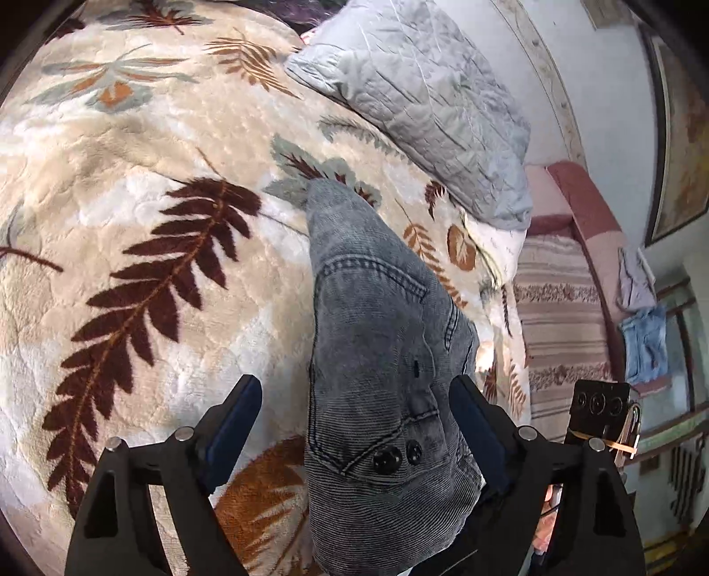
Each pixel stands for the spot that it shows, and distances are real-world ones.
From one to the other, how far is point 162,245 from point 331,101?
350 mm

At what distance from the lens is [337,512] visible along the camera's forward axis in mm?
94

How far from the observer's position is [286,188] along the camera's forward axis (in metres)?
0.192

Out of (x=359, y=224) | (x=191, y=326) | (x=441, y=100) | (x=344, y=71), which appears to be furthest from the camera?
(x=441, y=100)

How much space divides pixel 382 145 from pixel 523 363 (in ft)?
1.785

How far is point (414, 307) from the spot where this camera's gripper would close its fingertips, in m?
0.060

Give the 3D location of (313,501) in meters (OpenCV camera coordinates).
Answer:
(-0.019, 0.093, 0.103)

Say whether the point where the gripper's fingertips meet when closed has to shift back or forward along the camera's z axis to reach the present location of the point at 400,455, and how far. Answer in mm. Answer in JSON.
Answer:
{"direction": "back", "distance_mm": 24}

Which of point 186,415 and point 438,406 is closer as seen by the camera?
point 186,415

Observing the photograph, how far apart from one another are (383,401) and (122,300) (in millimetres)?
126

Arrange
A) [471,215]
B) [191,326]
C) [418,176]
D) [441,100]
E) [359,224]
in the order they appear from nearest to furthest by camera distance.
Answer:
[191,326] → [359,224] → [441,100] → [418,176] → [471,215]

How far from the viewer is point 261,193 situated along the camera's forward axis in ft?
0.551

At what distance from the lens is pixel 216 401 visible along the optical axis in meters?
0.110

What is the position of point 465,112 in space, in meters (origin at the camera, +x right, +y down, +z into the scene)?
(0.204, -0.350, 0.370)

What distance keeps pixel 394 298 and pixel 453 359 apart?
0.089m

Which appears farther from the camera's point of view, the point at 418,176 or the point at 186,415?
the point at 418,176

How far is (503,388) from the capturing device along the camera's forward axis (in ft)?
1.367

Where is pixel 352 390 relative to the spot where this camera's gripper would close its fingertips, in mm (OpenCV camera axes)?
(0, 2, -17)

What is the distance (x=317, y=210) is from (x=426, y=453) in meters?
0.153

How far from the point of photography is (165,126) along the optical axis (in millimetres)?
120

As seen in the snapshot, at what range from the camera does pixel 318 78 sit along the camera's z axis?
286 millimetres

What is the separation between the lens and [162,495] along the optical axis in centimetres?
7.3

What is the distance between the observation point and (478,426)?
3.35 inches

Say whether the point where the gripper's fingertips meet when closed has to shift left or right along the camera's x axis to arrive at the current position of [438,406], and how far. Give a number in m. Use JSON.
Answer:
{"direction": "right", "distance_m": 0.052}

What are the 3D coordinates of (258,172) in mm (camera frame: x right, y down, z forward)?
(-70, -98, 175)

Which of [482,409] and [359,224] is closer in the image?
[482,409]

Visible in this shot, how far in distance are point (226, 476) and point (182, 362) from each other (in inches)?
2.24
